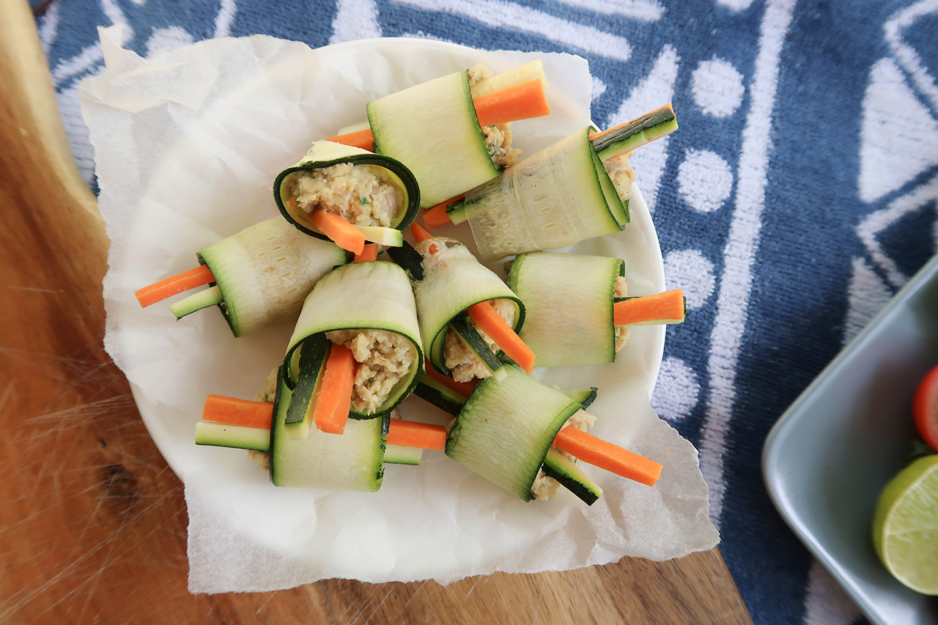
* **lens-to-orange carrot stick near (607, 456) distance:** 22.9 cm
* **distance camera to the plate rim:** 24.7 cm
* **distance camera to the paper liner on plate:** 23.4 cm
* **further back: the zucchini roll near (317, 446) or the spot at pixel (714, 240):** The spot at pixel (714, 240)
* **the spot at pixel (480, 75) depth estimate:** 23.1 cm
